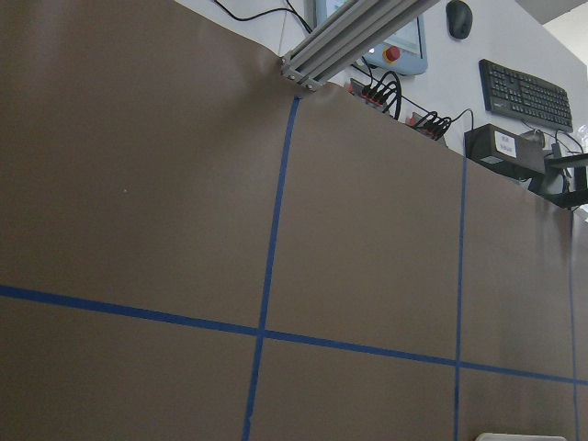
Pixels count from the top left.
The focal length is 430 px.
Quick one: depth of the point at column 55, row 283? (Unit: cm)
44.1 cm.
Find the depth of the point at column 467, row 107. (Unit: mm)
1080 mm.
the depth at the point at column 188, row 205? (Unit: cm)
53.0 cm.
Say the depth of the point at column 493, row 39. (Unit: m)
1.207 m.
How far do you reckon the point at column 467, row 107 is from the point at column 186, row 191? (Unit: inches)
32.7 in.
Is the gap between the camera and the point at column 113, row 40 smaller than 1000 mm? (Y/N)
Y.
